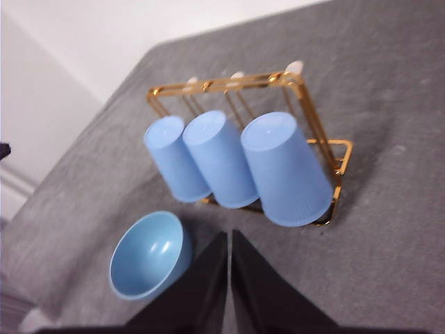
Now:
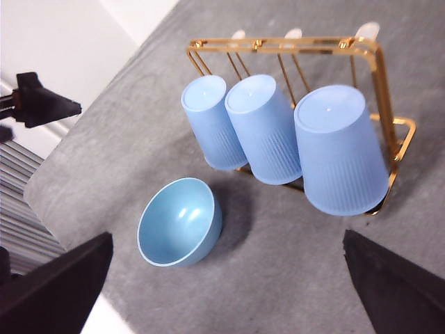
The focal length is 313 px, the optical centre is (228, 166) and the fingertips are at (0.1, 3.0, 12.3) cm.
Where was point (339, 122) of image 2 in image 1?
[278, 140]
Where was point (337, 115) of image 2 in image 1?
[275, 135]
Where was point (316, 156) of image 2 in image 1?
[264, 172]
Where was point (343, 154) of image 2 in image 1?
[285, 167]
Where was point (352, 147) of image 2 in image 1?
[292, 161]
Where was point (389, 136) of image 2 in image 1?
[327, 154]
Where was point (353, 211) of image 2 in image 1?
[305, 221]
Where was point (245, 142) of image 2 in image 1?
[204, 170]
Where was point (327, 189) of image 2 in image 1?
[279, 203]
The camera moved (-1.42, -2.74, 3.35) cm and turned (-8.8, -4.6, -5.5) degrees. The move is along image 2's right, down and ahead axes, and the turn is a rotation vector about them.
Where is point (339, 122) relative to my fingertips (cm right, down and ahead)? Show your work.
In image 1: (278, 140)
Lens distortion: small
Corrected for the turn = (278, 140) rotated by (8.8, 4.6, 5.5) degrees = (310, 96)
Disparity in x = 310 - 339 = -29 px
Pixels from centre = 310 - 228 = 82 px
Depth = (focal length * move right - pixels from centre * move ahead) / disparity = (313 * (-1.42) - 82 * 3.35) / (-29) = (-444.46 - 274.7) / (-29) = -719.16 / (-29) = 24.8 cm
Right of the camera = (x - centre x) * depth / focal length = (339 - 228) * 24.8 / 313 = 8.8 cm
Down from the camera = (y - centre y) * depth / focal length = (122 - 166) * 24.8 / 313 = -3.5 cm
From the fingertips = (right, down, depth) - fingertips = (8.8, -3.5, 24.8) - (0.1, 3.0, 12.3) = (8.7, -6.5, 12.5) cm
Between the fingers? no
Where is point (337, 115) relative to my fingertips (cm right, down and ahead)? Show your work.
In image 1: (275, 135)
Lens distortion: small
Corrected for the turn = (275, 135) rotated by (8.8, 4.6, 5.5) degrees = (308, 91)
Disparity in x = 308 - 337 = -29 px
Pixels from centre = 308 - 228 = 80 px
Depth = (focal length * move right - pixels from centre * move ahead) / disparity = (313 * (-1.42) - 80 * 3.35) / (-29) = (-444.46 - 268) / (-29) = -712.46 / (-29) = 24.6 cm
Right of the camera = (x - centre x) * depth / focal length = (337 - 228) * 24.6 / 313 = 8.6 cm
Down from the camera = (y - centre y) * depth / focal length = (115 - 166) * 24.6 / 313 = -4.0 cm
From the fingertips = (right, down, depth) - fingertips = (8.6, -4.0, 24.6) - (0.1, 3.0, 12.3) = (8.5, -7.0, 12.3) cm
Between the fingers? no
